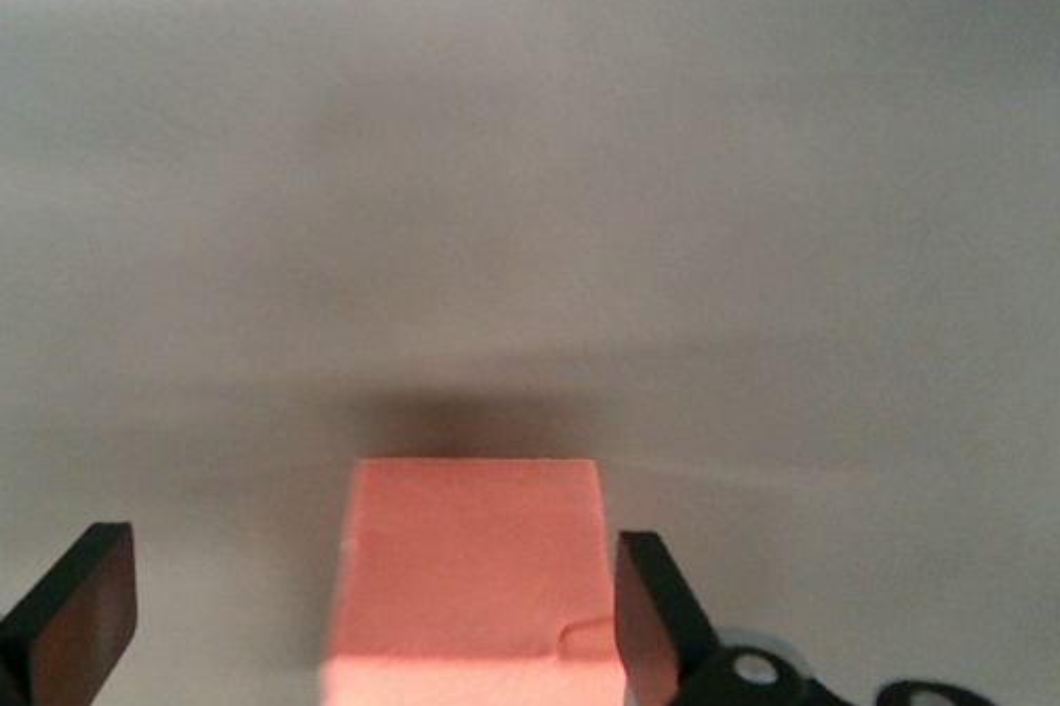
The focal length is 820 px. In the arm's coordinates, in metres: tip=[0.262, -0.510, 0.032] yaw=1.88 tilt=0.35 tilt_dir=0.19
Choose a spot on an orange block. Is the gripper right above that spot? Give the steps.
Orange block: at (468, 601)
Going straight down, the gripper lands at: (394, 432)
Error right in the picture ≈ 0.019 m
Error up in the picture ≈ -0.009 m
Picture right, in the arm's axes = (cos(yaw), sin(yaw)) = (cos(1.88), sin(1.88)) = (-0.304, 0.953)
Picture up, in the arm's axes = (-sin(yaw), cos(yaw)) = (-0.953, -0.304)
Move = error right × picture right + error up × picture up = 0.019 × (-0.304, 0.953) + (-0.009) × (-0.953, -0.304) = (0.003, 0.021) m
Target = tip + move = (0.262, -0.510) + (0.003, 0.021) = (0.265, -0.489) m
Distance to move = √(0.003² + 0.021²) = 0.021 m
Lined up (within 0.02 m)? 0.021 ≥ 0.02, so no
